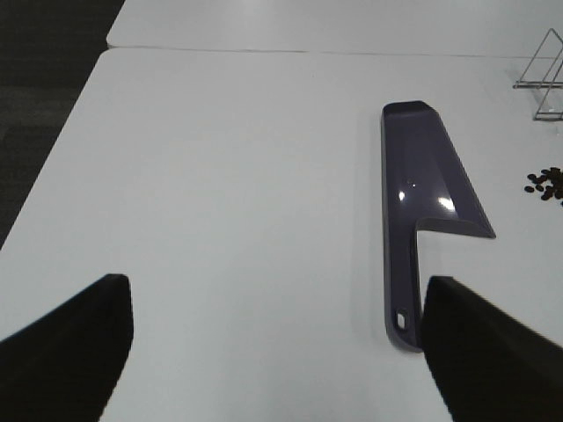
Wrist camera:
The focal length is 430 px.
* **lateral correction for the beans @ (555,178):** right
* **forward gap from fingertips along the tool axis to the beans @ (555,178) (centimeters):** 33
